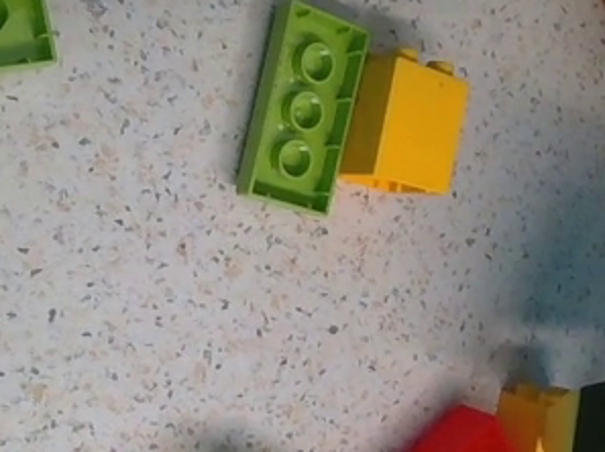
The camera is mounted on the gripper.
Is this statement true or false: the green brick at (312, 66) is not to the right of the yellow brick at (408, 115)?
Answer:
true
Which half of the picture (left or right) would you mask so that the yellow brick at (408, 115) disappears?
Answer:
right
